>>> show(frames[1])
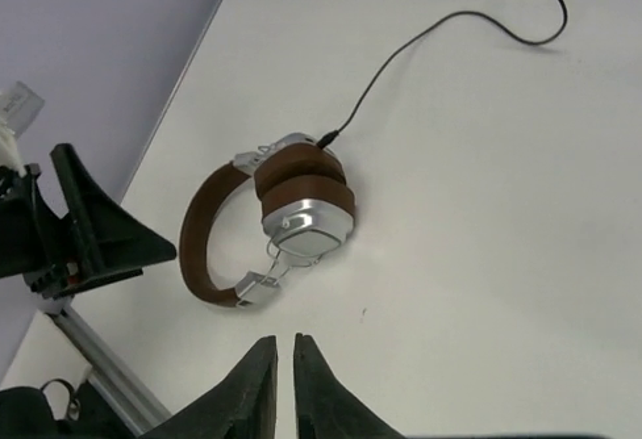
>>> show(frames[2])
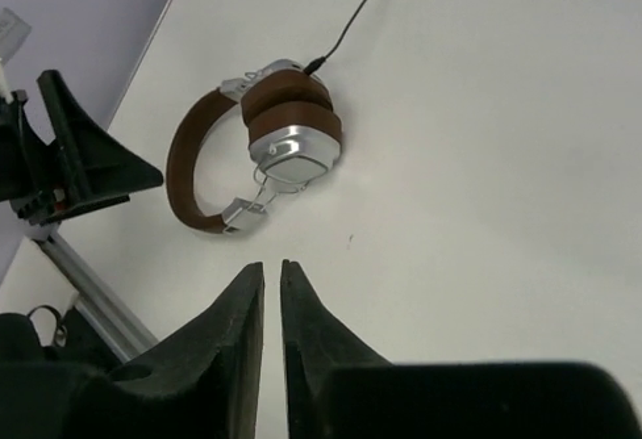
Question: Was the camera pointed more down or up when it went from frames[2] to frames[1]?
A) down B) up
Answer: B

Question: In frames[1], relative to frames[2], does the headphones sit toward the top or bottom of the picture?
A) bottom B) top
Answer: A

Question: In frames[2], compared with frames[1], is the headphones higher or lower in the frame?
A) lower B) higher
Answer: B

